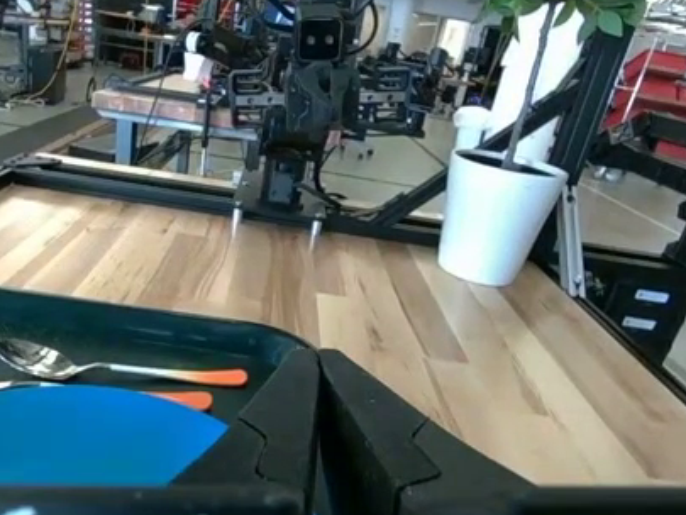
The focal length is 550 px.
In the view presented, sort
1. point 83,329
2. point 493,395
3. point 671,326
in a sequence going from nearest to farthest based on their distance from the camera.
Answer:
point 83,329, point 493,395, point 671,326

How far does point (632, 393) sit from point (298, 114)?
39.7 cm

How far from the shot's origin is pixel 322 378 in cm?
9.1

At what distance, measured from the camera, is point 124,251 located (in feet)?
1.850

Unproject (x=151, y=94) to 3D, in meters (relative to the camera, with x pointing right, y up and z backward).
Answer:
(-0.595, 0.509, -1.664)

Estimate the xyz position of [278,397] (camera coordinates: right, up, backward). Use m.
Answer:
(-0.010, -0.021, -0.081)

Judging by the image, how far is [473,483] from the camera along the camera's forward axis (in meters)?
0.059

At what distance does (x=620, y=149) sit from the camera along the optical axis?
2.977 feet

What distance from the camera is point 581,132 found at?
28.88 inches

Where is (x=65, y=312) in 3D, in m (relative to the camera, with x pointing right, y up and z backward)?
(-0.215, -0.042, -0.399)

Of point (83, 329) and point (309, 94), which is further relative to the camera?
point (309, 94)

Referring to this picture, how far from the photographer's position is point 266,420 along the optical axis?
72mm

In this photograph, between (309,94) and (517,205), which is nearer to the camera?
(309,94)

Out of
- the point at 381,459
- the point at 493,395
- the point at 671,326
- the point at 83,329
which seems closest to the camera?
the point at 381,459

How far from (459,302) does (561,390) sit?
0.519ft

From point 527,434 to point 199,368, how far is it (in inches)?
9.55

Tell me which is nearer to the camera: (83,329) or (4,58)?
(83,329)

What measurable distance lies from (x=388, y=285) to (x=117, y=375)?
33.3cm

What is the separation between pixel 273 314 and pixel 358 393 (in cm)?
42.3

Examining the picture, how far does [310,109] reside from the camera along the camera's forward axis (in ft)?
1.802

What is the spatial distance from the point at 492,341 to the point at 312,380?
0.478 metres

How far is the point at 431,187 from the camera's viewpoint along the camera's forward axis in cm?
75.5

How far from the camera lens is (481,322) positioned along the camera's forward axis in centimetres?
57.7
